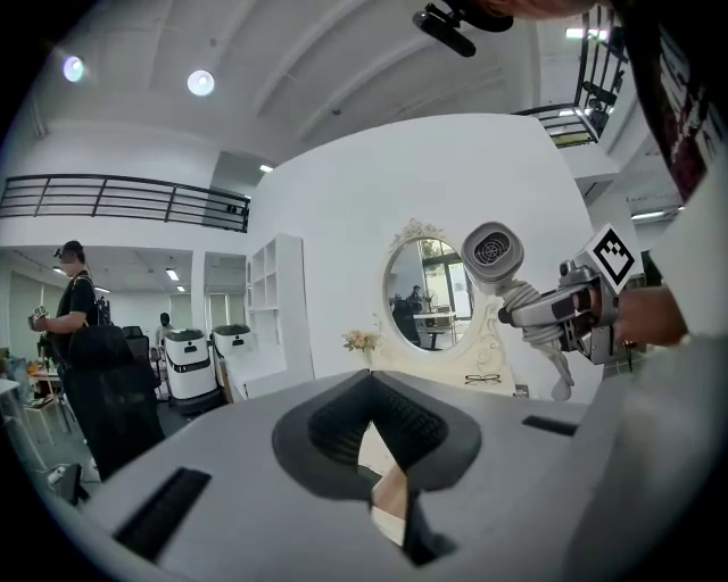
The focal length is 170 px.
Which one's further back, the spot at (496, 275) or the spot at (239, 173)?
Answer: The more distant is the spot at (239, 173).
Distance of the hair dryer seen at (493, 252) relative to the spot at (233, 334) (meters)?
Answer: Straight line: 2.66 metres.
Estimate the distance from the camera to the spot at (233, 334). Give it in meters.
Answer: 1.92 metres, roughly.
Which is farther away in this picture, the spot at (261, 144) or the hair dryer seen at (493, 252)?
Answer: It's the spot at (261, 144).
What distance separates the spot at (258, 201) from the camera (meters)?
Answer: Depth: 2.46 metres.
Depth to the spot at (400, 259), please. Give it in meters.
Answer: Estimated at 0.88 metres.
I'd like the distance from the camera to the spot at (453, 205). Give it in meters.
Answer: Roughly 0.72 metres.
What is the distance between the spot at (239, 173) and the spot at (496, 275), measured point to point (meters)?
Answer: About 5.86 metres, straight-line.
